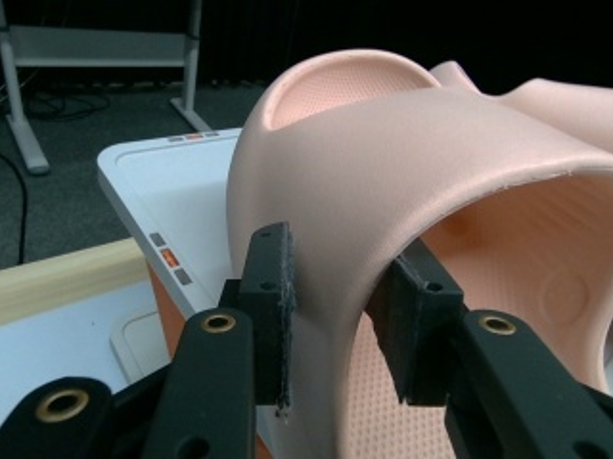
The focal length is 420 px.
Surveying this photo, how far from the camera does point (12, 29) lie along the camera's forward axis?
1.48 m

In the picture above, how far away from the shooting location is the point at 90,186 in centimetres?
149.4

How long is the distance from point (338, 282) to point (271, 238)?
1.9 centimetres

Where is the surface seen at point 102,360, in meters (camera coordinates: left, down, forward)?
(0.159, 0.103, 0.318)

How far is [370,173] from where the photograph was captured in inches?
3.64

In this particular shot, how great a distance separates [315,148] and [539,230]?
8.2cm

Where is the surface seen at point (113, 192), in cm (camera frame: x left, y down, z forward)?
(10.1, -2.0, 21.4)

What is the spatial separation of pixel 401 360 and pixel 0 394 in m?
0.32

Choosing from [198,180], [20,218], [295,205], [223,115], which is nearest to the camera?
[295,205]

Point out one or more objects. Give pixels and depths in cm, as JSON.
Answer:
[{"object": "wooden strip", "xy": [4, 287], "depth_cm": 36.5}]

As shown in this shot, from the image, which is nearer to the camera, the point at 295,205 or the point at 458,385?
the point at 458,385

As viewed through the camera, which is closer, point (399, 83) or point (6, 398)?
point (399, 83)

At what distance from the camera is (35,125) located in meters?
1.70

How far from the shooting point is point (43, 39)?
1.56 m

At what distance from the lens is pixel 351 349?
84mm

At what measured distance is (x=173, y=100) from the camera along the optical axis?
211.3 cm

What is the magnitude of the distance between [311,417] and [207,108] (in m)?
2.28

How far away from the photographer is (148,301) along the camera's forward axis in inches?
14.49
